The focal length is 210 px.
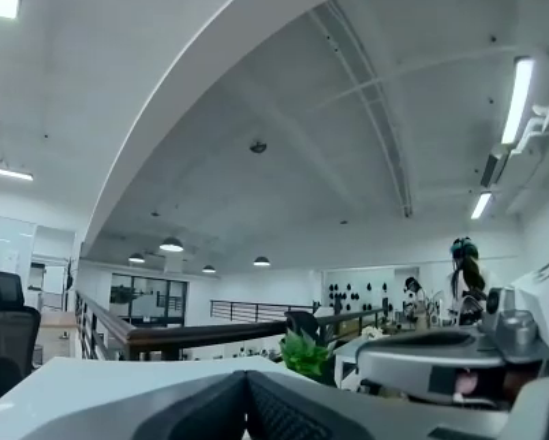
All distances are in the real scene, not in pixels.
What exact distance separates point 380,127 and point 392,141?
37.9cm

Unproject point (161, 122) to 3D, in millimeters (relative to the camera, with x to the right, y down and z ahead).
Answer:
(-656, -628, 1132)

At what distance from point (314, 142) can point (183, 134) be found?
2.02m

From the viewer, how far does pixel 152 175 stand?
372.0 centimetres

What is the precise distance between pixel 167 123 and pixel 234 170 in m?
2.74

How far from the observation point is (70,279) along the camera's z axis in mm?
2834

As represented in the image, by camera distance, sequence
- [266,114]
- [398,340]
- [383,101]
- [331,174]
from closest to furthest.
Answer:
[398,340]
[383,101]
[266,114]
[331,174]

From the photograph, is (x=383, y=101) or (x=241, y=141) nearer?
(x=383, y=101)

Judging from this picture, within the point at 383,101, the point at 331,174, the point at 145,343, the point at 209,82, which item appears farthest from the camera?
the point at 331,174

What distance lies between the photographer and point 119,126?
271.2cm

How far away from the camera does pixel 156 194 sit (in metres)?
4.33

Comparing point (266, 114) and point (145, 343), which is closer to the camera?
point (145, 343)

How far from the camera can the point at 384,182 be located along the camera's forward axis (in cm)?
420.7

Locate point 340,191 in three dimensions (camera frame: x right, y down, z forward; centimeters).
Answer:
(145.8, -64.0, 462.4)

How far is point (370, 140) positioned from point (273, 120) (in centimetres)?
152.3

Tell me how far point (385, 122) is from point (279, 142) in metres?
1.55

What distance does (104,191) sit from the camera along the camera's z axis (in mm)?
1771

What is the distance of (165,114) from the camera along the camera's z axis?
1086 millimetres

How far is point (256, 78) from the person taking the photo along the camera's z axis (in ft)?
7.58

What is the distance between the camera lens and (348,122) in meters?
2.90

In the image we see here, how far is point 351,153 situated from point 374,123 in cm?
86.9

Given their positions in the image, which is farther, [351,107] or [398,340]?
[351,107]

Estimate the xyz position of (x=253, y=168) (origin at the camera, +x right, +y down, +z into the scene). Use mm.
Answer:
(-378, -959, 3868)
